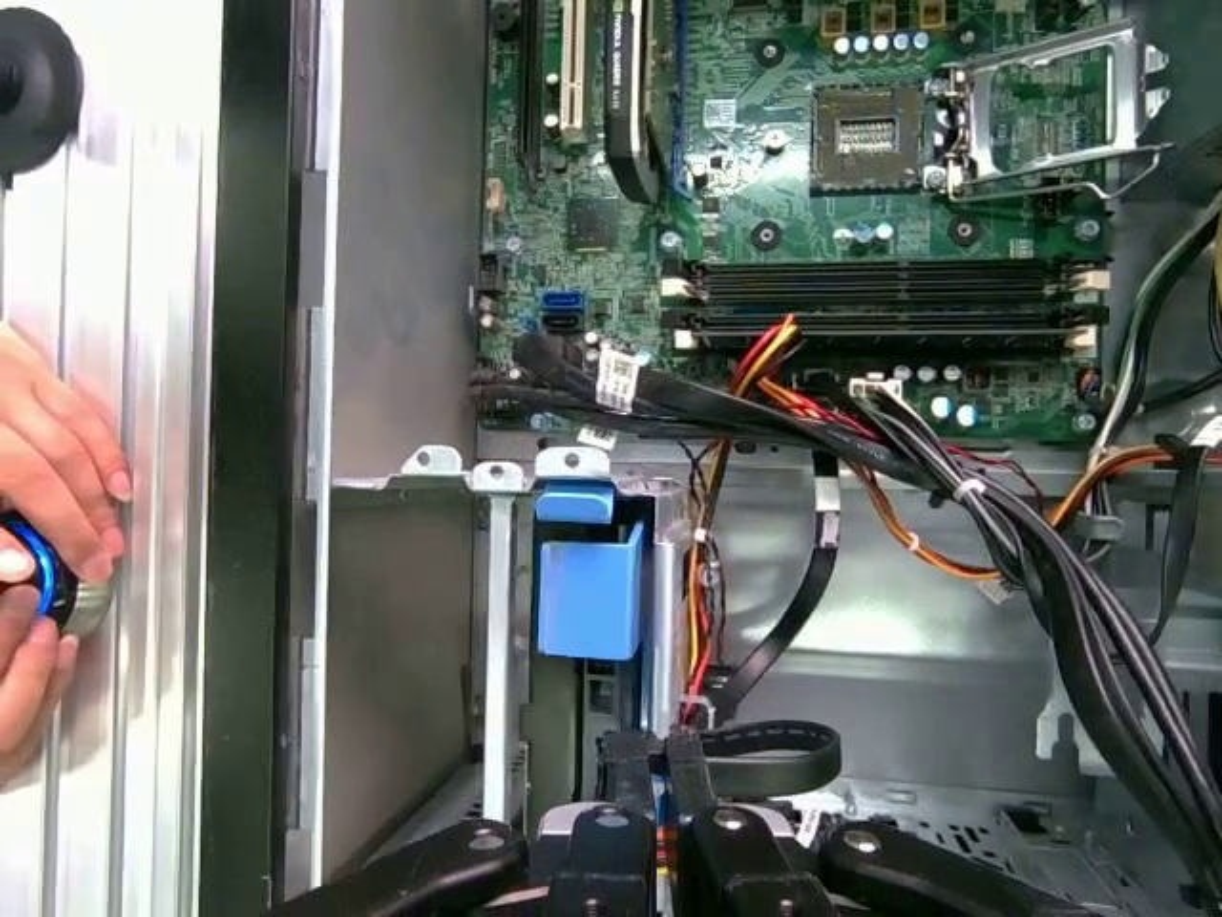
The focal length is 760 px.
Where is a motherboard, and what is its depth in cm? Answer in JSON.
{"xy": [711, 170], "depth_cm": 30.7}
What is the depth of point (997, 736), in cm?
30.2
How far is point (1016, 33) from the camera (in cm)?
28.4
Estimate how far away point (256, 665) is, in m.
0.170
